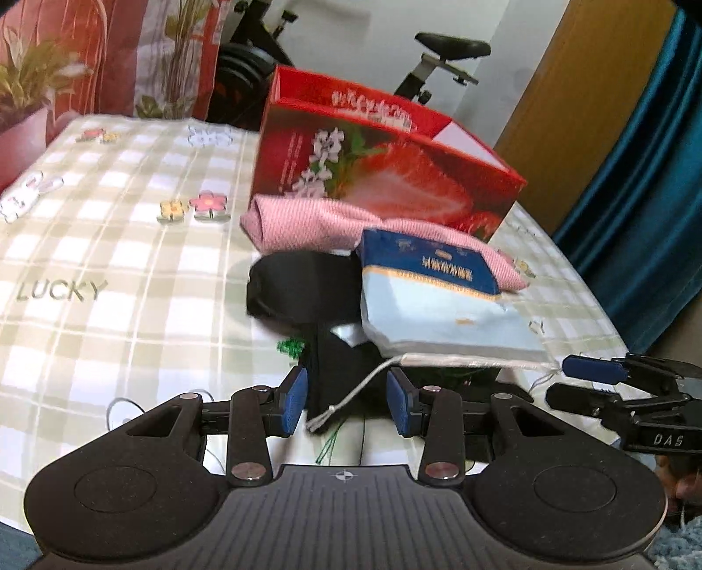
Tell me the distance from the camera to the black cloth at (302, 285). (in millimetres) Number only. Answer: 256
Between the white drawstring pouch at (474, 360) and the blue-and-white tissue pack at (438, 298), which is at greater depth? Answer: blue-and-white tissue pack
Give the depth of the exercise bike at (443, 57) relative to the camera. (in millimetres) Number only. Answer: 809
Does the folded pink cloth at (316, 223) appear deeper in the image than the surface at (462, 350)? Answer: yes
